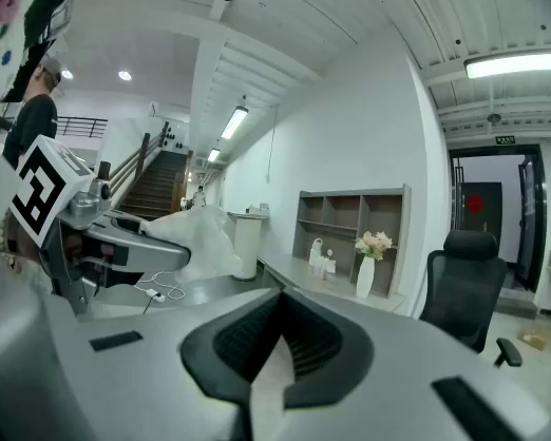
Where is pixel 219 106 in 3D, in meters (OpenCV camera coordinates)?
(-1.049, -2.052, 2.400)

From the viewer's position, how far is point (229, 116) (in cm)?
273.9

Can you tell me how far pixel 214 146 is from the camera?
4.23 m

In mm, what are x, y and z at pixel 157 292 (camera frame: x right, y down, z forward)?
(-960, 598, 1091)

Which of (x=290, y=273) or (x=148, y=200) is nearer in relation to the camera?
(x=290, y=273)

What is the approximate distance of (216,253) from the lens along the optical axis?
15.9 cm

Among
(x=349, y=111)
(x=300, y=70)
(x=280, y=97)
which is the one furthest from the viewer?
(x=280, y=97)

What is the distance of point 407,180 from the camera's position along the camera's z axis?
2.312ft

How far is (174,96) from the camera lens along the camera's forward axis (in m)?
3.54

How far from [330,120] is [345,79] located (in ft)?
1.46

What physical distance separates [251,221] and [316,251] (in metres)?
0.83

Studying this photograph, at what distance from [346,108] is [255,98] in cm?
176.4

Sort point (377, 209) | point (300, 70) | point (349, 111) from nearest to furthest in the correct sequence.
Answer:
1. point (377, 209)
2. point (349, 111)
3. point (300, 70)

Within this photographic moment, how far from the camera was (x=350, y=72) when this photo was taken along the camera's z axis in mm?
1008

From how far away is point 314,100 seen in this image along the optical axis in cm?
145.8

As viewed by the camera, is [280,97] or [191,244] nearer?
[191,244]

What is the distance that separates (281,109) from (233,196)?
2.29 meters

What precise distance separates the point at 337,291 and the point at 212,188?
16.702 feet

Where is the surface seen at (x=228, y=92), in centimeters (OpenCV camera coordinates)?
(-77.2, -201.3, 203.3)

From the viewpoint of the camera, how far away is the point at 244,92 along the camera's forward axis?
203.3cm

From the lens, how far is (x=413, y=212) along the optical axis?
68.1cm

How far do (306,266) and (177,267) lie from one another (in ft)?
3.65
